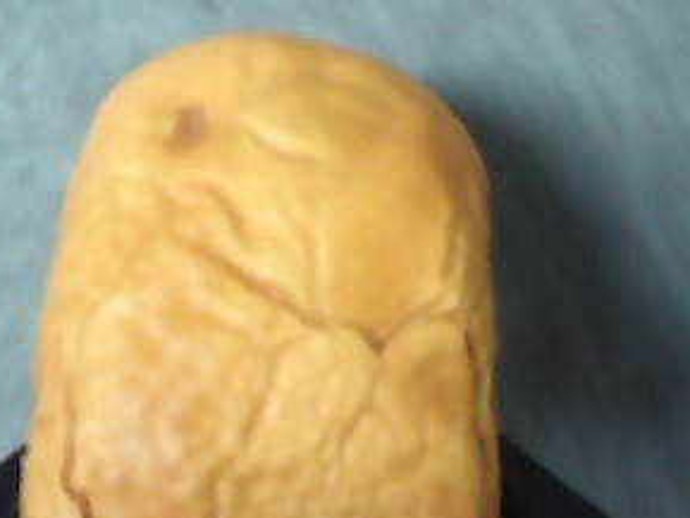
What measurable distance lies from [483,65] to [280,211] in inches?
2.70

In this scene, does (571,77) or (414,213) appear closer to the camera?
(414,213)

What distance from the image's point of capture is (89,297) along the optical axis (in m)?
0.092

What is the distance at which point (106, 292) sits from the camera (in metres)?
0.091

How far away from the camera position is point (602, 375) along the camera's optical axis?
5.81 inches

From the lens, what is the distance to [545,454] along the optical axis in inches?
5.83

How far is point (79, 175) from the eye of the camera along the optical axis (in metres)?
0.103

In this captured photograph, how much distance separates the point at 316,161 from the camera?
9.4cm

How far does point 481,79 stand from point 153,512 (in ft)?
0.286

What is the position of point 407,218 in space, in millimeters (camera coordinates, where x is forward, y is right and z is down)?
(94, 5, -4)

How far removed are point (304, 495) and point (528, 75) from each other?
3.27 inches

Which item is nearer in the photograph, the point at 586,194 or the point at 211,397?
the point at 211,397

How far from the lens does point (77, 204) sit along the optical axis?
0.100m

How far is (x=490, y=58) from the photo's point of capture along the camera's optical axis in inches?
5.97

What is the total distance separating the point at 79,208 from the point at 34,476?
0.080ft

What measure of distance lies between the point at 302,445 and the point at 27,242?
0.282 feet

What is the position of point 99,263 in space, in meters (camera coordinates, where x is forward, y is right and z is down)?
(0.093, -0.022, 0.000)

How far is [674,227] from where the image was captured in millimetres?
147

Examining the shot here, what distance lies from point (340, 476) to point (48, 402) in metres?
0.026

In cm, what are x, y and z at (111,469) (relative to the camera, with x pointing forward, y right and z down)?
(8.6, -1.9, 1.7)
